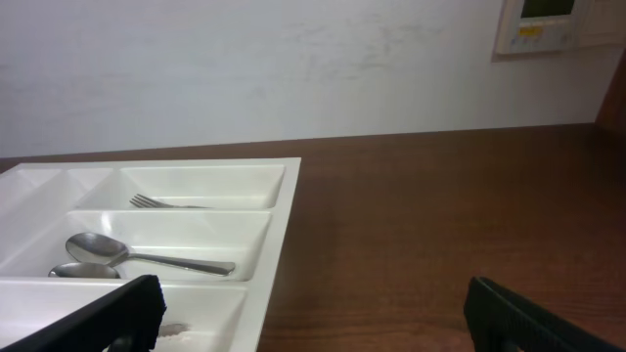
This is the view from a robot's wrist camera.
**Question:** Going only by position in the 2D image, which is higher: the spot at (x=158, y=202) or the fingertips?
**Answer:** The spot at (x=158, y=202)

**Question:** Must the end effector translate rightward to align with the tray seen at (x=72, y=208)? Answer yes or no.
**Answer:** No

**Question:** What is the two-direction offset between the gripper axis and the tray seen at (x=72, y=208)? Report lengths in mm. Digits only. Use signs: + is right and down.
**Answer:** (-281, 119)

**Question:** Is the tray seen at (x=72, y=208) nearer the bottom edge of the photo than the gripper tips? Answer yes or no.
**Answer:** No

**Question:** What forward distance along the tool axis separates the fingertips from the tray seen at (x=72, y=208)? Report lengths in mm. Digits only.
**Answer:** 246

